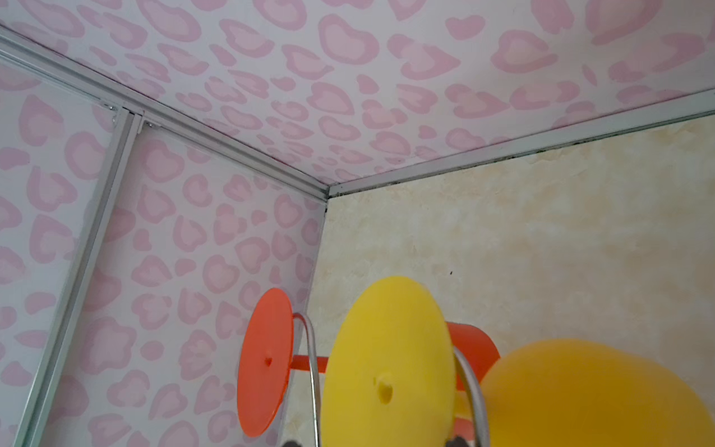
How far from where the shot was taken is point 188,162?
2.412 feet

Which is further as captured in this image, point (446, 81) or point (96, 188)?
point (96, 188)

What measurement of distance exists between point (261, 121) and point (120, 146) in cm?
23.2

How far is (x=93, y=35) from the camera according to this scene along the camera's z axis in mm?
542

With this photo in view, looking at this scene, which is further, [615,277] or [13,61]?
[13,61]

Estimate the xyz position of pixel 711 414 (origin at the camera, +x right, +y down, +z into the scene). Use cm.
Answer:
(29.1, 14.7, 29.0)

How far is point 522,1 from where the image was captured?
0.345 meters

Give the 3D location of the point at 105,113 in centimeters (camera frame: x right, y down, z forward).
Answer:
(-42.1, -17.1, 65.6)

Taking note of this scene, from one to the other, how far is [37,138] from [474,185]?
66.4 centimetres

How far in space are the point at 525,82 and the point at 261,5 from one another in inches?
11.95

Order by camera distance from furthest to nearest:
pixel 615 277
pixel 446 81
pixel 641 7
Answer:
pixel 446 81 > pixel 615 277 > pixel 641 7

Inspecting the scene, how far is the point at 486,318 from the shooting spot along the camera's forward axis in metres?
0.467

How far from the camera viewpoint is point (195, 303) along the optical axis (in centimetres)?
72.7

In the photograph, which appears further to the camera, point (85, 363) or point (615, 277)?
point (85, 363)

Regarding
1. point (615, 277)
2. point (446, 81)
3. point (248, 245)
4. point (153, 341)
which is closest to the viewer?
point (615, 277)

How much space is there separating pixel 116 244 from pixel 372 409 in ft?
2.224

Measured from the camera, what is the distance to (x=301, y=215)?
882mm

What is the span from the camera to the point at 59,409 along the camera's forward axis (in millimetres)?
593

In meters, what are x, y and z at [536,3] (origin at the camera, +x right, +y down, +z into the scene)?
(0.161, -0.183, 0.343)

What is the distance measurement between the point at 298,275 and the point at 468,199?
46.3 cm

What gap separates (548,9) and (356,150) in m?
0.387

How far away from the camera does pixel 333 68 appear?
0.492 m

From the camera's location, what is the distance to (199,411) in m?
0.720
